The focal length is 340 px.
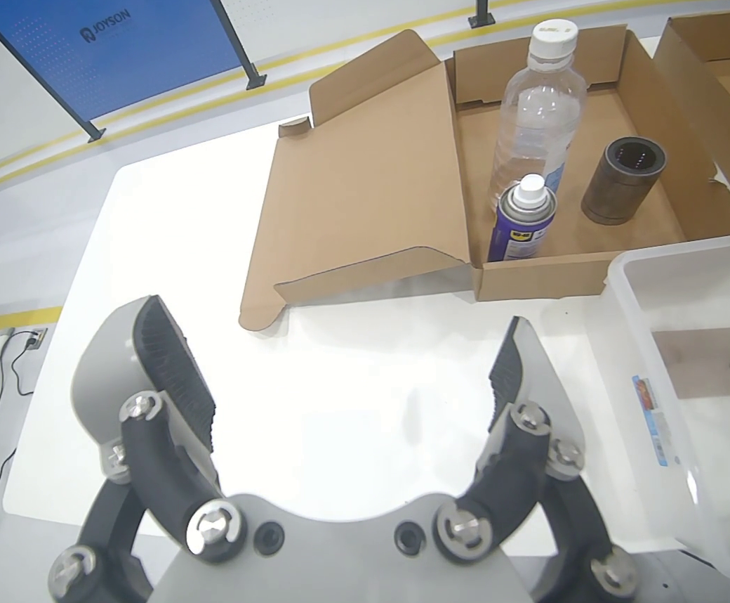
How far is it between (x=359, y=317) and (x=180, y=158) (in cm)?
48.4

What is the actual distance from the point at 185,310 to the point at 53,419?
0.230 meters

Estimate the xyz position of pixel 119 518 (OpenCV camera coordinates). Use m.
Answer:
(-0.055, 0.049, 0.069)

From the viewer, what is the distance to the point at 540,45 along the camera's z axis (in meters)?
0.230

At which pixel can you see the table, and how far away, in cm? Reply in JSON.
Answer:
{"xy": [333, 351], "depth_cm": 36.0}

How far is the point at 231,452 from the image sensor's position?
33.4cm

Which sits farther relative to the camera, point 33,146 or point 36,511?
point 33,146

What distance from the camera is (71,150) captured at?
8.207ft

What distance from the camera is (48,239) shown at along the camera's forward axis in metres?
1.948

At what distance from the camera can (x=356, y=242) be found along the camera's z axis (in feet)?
1.197

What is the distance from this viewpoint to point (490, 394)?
30.7cm

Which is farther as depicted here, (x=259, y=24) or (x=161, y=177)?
(x=259, y=24)

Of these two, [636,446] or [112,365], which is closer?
[112,365]

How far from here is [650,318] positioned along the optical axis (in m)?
0.310

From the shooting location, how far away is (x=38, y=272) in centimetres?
181.2

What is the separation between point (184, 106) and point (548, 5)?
7.899 ft

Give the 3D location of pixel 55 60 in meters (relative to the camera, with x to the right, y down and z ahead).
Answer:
(-2.140, -1.684, 1.995)

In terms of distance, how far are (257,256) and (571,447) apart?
0.407 meters
